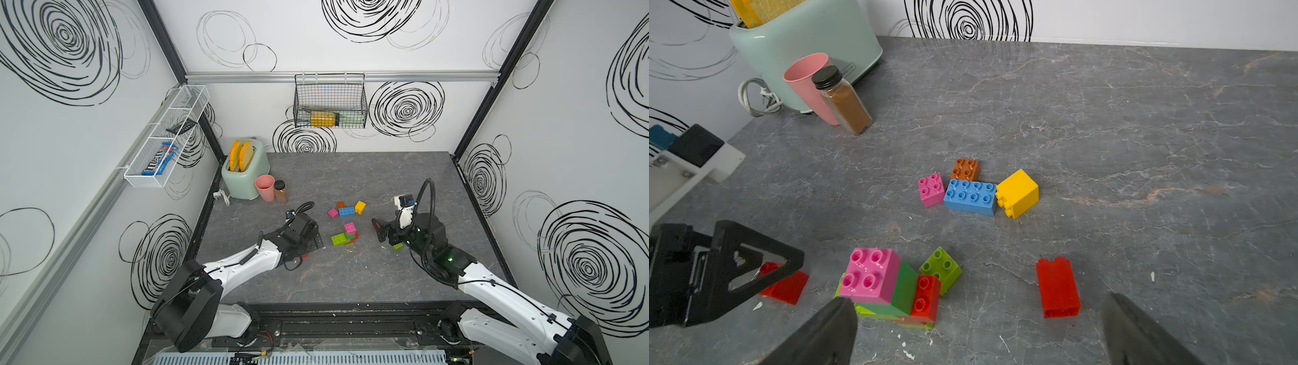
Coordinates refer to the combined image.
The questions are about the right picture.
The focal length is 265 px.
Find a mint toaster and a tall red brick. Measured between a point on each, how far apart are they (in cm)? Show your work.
Mint toaster: pixel (804, 36), depth ≈ 46.3 cm
Tall red brick: pixel (1057, 288), depth ≈ 23.5 cm
Gap in the image plane ≈ 48.4 cm
Depth gap = 46.3 - 23.5 = 22.8 cm
Straight-line distance = √(gap in the image plane² + depth gap²) = √(48.4² + 22.8²) = 53.5 cm
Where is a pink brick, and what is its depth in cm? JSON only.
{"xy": [874, 278], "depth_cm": 18.1}
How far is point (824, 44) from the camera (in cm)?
49.3
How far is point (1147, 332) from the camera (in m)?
0.07
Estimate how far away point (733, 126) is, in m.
0.61
